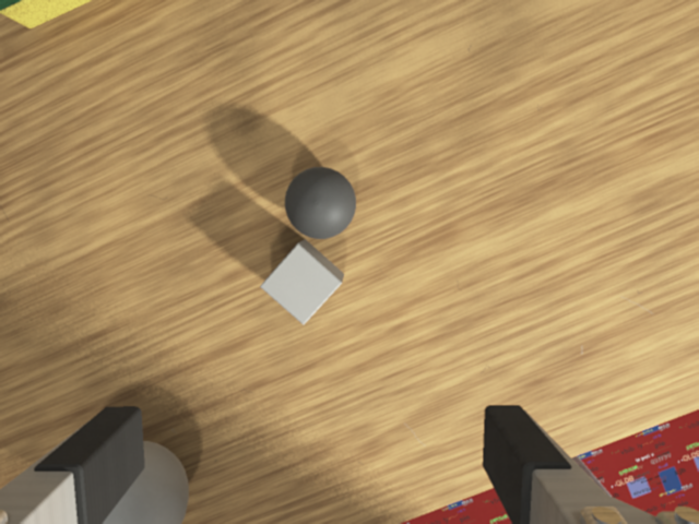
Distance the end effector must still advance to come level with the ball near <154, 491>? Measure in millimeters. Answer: I'd say 105 mm.
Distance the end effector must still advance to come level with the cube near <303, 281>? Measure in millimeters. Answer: I'd say 120 mm.
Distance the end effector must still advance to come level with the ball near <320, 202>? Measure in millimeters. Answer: I'd say 112 mm.
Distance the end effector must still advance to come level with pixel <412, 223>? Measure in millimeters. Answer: I'd say 150 mm.
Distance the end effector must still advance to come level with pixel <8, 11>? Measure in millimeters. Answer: I'd say 136 mm.
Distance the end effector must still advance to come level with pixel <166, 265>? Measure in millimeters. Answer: I'd say 155 mm.
